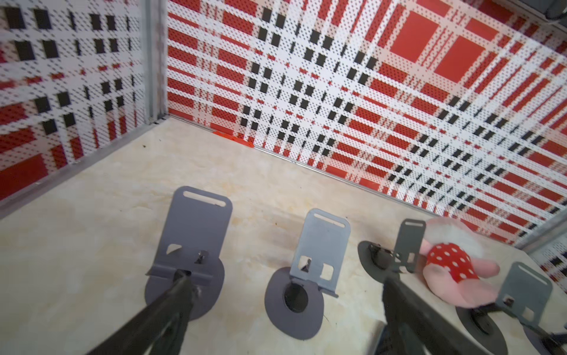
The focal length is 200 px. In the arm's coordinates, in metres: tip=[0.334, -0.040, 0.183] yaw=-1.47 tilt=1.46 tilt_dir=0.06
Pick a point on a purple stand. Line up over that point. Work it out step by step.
Purple stand: at (193, 227)
Spot straight below the gripper: below the picture
Offset right in the picture ≈ -0.069 m
Offset up in the picture ≈ 0.092 m
Picture right, in the arm's axes = (cos(yaw), sin(yaw)) = (cos(-1.47), sin(-1.47)) = (0.101, -0.995)
Picture up, in the arm's axes = (-sin(yaw), cos(yaw)) = (0.995, 0.101)
Move = offset right × picture right + offset up × picture up = -0.069 × (0.101, -0.995) + 0.092 × (0.995, 0.101) = (0.085, 0.078) m
New position = tip + move = (0.334, -0.040) + (0.085, 0.078) = (0.419, 0.038) m
Length of the move = √(0.085² + 0.078²) = 0.115 m
Lined up before the move (within 0.02 m)? 0.115 ≥ 0.02, so no
